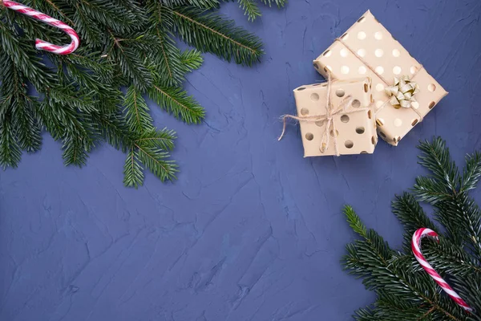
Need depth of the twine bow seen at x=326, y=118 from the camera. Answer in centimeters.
108.5 centimeters.

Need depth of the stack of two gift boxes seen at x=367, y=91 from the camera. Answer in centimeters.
107.5 centimeters.

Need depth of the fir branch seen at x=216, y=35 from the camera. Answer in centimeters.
111.9 centimeters.

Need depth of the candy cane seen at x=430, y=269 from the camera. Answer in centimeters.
108.5 centimeters.

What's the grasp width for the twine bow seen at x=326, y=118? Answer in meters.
0.119 meters.

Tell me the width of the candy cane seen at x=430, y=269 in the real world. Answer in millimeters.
45 millimeters.

